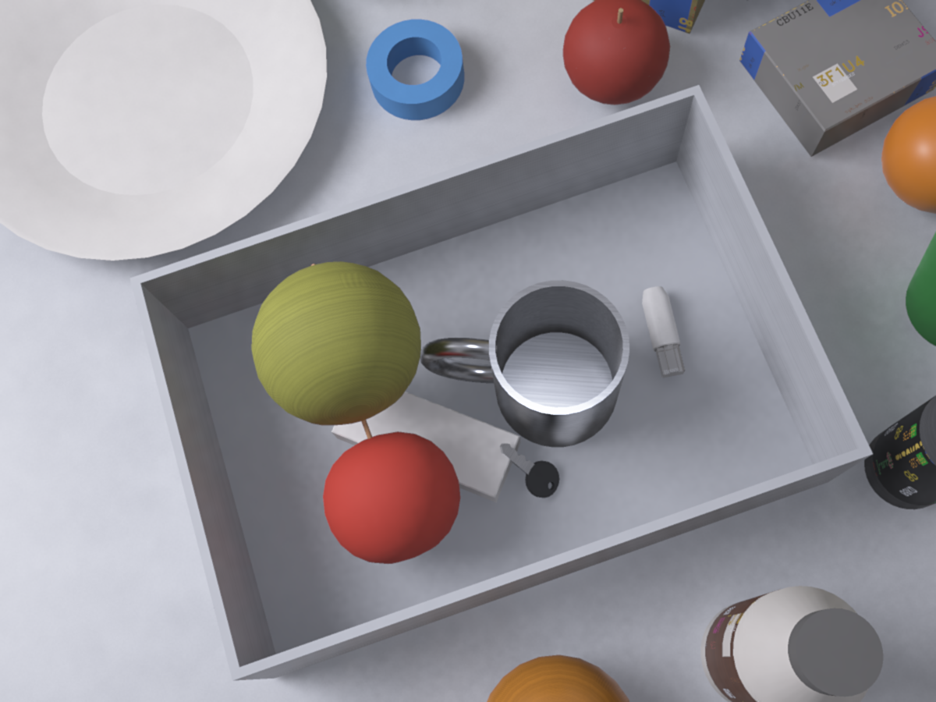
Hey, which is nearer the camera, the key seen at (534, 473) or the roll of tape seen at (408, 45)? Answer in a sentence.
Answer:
Comparing the key seen at (534, 473) with the roll of tape seen at (408, 45), the nearer to the camera is the key.
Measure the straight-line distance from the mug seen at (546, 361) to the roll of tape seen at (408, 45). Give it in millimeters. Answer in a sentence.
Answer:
Going straight from the mug seen at (546, 361) to the roll of tape seen at (408, 45) covers 210 mm.
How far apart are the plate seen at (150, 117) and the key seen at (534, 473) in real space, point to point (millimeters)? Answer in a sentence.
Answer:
The distance separating the plate seen at (150, 117) and the key seen at (534, 473) is roughly 315 mm.
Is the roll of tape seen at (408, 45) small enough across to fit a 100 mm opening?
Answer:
yes
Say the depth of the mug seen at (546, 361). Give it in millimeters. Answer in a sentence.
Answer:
The mug seen at (546, 361) has a depth from the camera of 552 mm.
